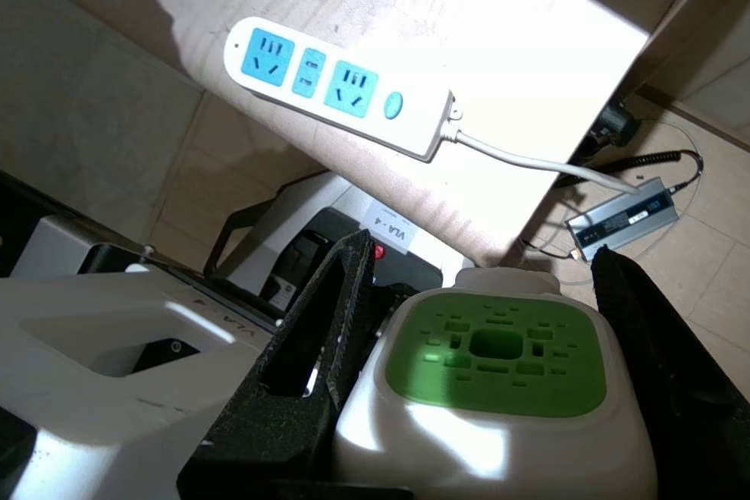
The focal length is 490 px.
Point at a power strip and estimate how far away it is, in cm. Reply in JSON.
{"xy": [303, 73], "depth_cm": 36.7}
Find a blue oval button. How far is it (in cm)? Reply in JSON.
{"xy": [394, 101], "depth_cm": 36.5}
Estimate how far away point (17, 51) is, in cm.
130.4
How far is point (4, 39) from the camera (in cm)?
130.3
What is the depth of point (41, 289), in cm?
30.8
